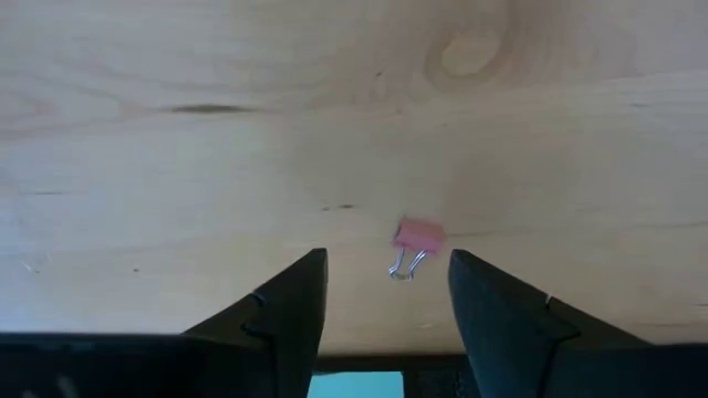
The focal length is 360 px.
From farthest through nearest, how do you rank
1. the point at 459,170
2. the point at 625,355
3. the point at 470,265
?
1. the point at 459,170
2. the point at 470,265
3. the point at 625,355

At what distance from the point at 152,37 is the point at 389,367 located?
14.8cm

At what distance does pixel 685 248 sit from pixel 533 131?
6.7cm

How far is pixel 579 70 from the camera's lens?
0.093 m

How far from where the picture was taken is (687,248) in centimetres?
11.5

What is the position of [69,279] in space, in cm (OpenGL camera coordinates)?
(-12.4, -3.3, -15.3)

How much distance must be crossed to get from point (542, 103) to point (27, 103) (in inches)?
6.26

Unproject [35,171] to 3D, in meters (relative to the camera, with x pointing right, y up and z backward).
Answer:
(-0.115, 0.011, -0.127)

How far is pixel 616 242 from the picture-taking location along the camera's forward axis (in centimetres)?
11.6

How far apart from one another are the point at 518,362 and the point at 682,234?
8.7 cm

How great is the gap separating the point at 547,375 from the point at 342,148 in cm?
7.8

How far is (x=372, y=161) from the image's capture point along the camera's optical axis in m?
0.112

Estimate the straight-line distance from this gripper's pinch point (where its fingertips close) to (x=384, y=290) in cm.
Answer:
3.0

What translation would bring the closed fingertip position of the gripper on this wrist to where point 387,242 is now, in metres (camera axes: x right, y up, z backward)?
(0.001, 0.005, -0.016)

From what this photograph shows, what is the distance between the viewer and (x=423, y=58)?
0.315ft

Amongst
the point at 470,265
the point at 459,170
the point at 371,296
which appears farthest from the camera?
the point at 371,296

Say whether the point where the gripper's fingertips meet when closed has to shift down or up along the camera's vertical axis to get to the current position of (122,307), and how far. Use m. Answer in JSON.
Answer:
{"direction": "down", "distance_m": 0.028}

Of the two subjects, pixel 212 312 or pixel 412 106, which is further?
pixel 212 312

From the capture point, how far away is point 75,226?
0.138 m

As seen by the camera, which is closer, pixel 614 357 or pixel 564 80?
pixel 614 357

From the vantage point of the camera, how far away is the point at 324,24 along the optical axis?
9.5 cm

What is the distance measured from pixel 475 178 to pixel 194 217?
0.098 m

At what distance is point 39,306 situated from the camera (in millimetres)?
163

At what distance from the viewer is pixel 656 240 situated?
0.375 ft

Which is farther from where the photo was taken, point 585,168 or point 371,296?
point 371,296

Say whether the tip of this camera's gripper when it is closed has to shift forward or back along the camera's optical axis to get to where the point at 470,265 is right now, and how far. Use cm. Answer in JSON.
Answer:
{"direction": "back", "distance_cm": 2.0}

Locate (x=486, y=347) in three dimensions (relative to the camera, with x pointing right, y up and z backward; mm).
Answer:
(30, -33, -82)
